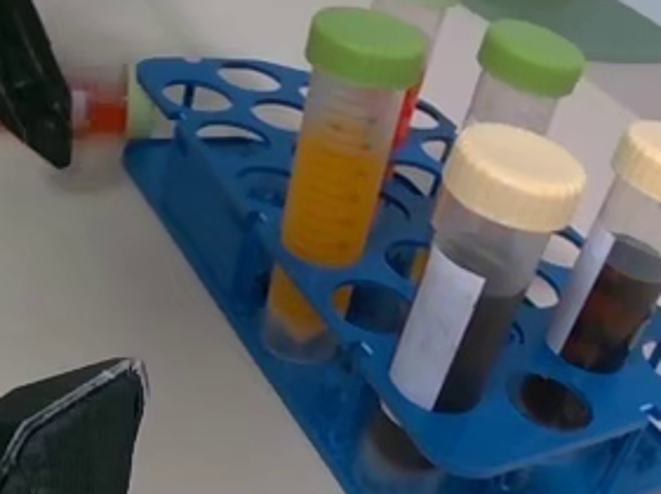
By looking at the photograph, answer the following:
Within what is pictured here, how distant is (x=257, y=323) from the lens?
0.33 metres

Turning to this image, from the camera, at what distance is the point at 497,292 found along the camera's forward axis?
0.25 metres

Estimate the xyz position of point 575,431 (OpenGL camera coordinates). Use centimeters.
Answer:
(7.4, -5.6, -27.2)

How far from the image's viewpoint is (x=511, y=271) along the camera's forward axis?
0.24 meters

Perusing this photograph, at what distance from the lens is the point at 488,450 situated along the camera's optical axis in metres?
0.26

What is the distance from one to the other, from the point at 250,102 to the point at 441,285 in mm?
169

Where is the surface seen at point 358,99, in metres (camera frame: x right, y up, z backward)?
(0.009, 0.043, -0.281)

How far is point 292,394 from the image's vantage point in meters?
0.31

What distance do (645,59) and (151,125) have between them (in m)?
0.48

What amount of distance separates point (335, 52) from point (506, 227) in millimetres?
78

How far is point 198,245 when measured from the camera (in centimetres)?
36.1

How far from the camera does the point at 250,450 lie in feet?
0.94

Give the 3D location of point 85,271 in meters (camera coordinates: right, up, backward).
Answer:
(-0.088, -0.010, -0.343)

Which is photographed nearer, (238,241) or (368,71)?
(368,71)

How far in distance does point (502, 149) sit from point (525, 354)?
0.09 meters

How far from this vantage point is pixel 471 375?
0.853ft

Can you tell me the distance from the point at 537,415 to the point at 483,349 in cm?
3.9

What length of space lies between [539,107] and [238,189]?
10.8 cm

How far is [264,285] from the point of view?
33.5 centimetres
